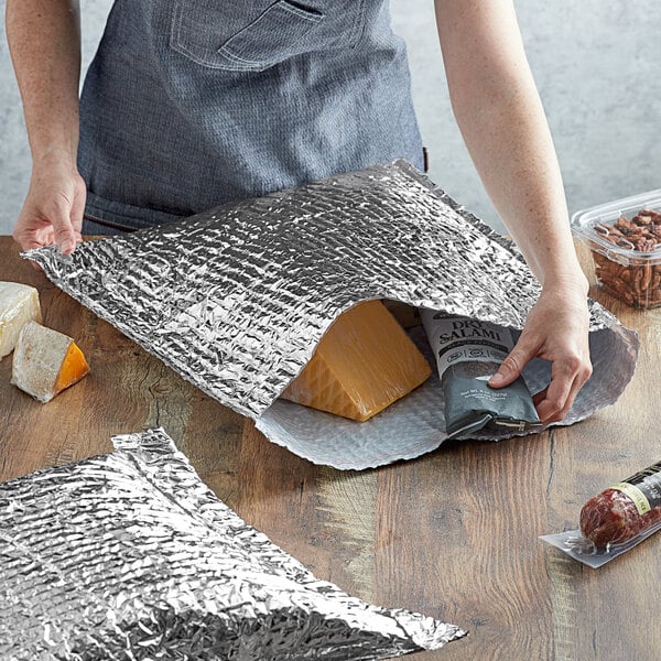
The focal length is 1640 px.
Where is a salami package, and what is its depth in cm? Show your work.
Position in the image: (473, 375)
Endpoints: (442, 313), (506, 429)
Span in the image = sqrt((506 - 442)**2 + (429 - 313)**2) = 132 px
Real span ~ 11.6 cm
Distance = focal length * real span / span in the image = 1640 * 11.6 / 132 = 144.1 cm
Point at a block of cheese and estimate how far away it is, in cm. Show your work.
Position in the image: (360, 365)
Endpoints: (294, 401), (409, 337)
Span in the image = sqrt((409 - 294)**2 + (401 - 337)**2) = 132 px
Real span ~ 11.8 cm
Distance = focal length * real span / span in the image = 1640 * 11.8 / 132 = 146.6 cm
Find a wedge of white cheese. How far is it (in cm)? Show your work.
Position in the image: (46, 361)
Endpoints: (19, 337), (72, 385)
Span in the image = sqrt((72 - 19)**2 + (385 - 337)**2) = 72 px
Real span ~ 6.4 cm
Distance = focal length * real span / span in the image = 1640 * 6.4 / 72 = 145.8 cm
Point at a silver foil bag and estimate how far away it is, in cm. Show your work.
Position in the image: (299, 289)
Endpoints: (25, 253), (634, 333)
Span in the image = sqrt((634 - 25)**2 + (333 - 253)**2) = 614 px
Real span ~ 55.4 cm
Distance = focal length * real span / span in the image = 1640 * 55.4 / 614 = 148.0 cm
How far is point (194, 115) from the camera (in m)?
1.588
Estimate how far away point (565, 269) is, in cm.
143.2
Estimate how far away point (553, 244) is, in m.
1.446
